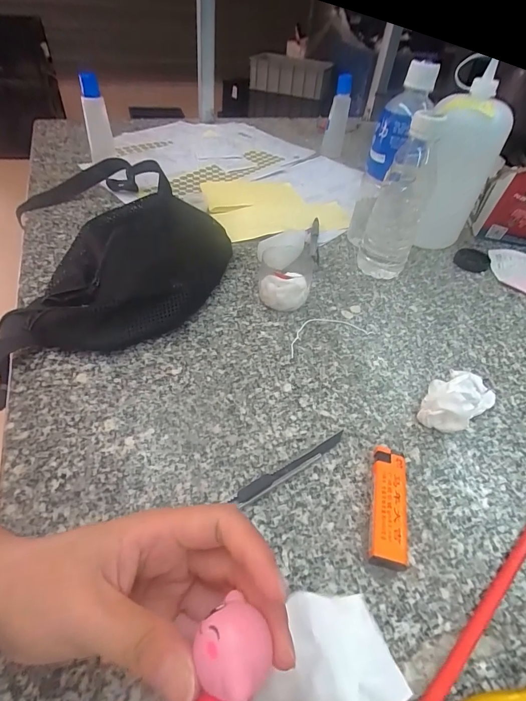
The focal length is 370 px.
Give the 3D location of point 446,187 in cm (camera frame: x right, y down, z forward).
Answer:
(22.7, -20.3, 46.2)

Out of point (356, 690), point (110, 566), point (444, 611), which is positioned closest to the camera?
point (110, 566)

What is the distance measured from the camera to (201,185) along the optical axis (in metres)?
0.608

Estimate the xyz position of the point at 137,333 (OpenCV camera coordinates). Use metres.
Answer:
(-0.117, -0.016, 0.347)

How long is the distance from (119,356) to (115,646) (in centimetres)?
24.2

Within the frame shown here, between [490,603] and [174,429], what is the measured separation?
23.6cm

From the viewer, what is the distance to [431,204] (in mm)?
477

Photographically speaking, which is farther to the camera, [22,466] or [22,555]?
[22,466]

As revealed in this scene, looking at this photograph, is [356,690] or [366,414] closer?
[356,690]

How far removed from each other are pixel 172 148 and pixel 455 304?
1.945 ft

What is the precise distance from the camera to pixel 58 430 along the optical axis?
283 millimetres

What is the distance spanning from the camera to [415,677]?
199 mm

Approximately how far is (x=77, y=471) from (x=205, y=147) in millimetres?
651

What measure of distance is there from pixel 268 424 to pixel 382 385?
4.62 inches

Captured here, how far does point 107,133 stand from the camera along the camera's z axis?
0.655m

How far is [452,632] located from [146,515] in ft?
0.625

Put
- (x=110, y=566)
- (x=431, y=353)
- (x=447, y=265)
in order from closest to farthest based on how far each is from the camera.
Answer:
(x=110, y=566) → (x=431, y=353) → (x=447, y=265)

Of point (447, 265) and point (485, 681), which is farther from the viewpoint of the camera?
point (447, 265)

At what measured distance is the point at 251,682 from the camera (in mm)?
126

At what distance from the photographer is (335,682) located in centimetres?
18.8

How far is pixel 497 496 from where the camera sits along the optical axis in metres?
0.276

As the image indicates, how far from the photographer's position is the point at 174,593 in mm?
174

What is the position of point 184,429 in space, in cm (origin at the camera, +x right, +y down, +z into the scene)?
(-6.2, 6.2, 29.4)
